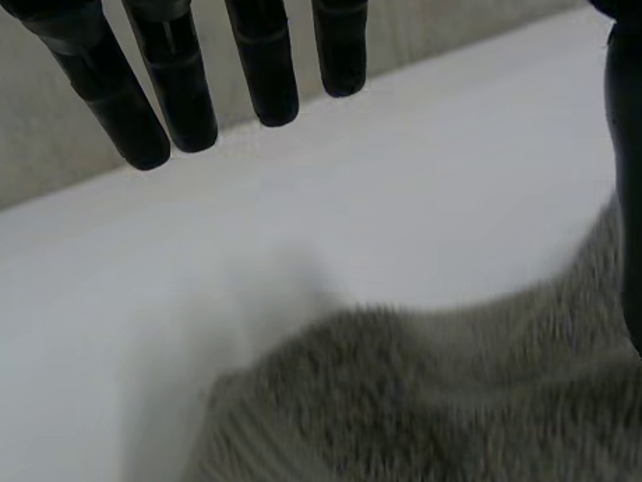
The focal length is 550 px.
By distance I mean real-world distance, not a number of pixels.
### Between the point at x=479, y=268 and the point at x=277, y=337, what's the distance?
about 8.8 cm

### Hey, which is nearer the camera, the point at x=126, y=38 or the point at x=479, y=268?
the point at x=479, y=268

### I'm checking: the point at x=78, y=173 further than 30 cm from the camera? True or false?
true

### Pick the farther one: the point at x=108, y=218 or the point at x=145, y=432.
the point at x=108, y=218

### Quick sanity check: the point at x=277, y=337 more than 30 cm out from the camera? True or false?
false

